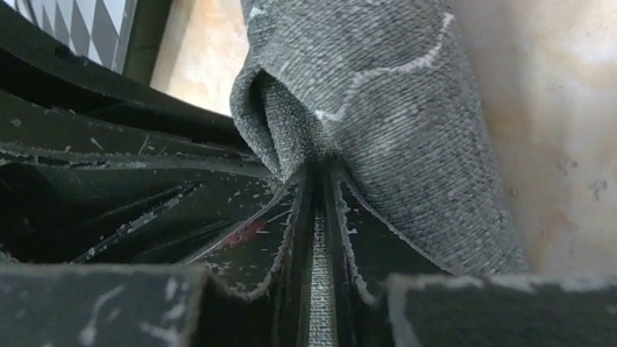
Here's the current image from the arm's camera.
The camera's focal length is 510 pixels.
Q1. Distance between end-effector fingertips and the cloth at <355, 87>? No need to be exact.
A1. 5cm

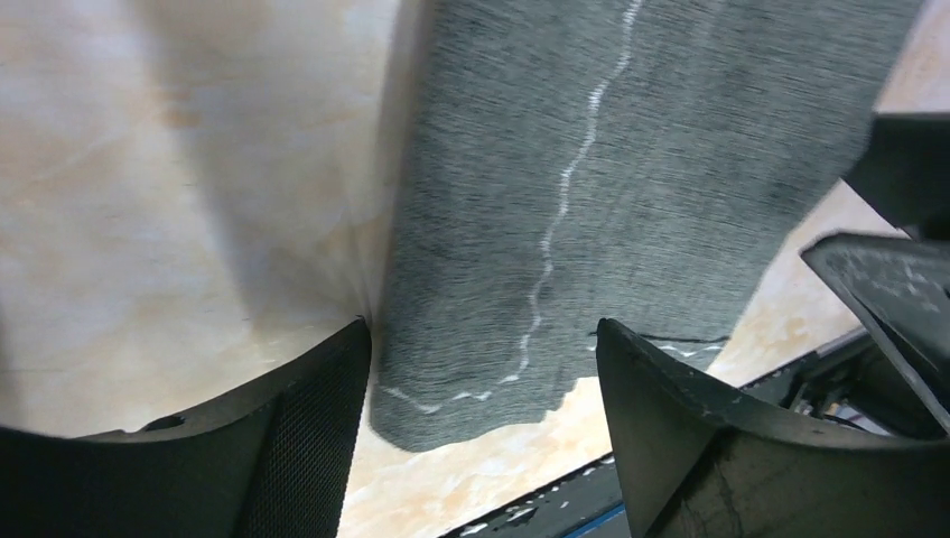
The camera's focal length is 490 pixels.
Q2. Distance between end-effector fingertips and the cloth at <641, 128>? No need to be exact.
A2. 8cm

